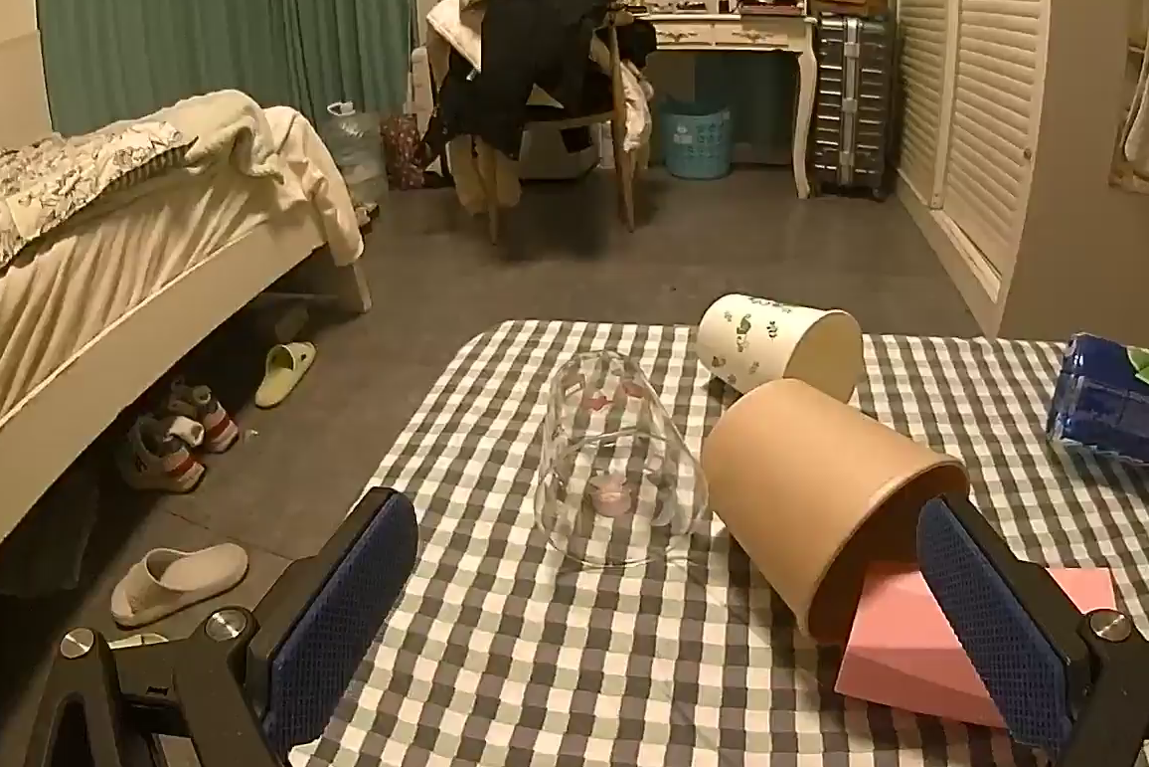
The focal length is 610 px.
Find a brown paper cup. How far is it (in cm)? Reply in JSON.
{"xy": [818, 486], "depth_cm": 20.6}
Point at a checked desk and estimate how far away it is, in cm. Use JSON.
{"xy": [587, 735], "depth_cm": 18.8}
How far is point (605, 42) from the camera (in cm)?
171.1
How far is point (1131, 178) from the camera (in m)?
1.040
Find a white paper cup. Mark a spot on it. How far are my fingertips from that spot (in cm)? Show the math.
Where the fingertips would meet: pixel (663, 481), depth ≈ 13.1 cm
White paper cup: pixel (778, 342), depth ≈ 31.9 cm
Ahead = object depth - fingertip depth = 31.9 - 13.1 = 18.8 cm
Right of the fingertips ≈ 6.0 cm
Down from the fingertips ≈ -2.4 cm
Total distance = sqrt(ahead^2 + right^2 + down^2) = sqrt(18.8^2 + 6.0^2 + (-2.4)^2) = 19.9 cm
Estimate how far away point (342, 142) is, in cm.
231.5
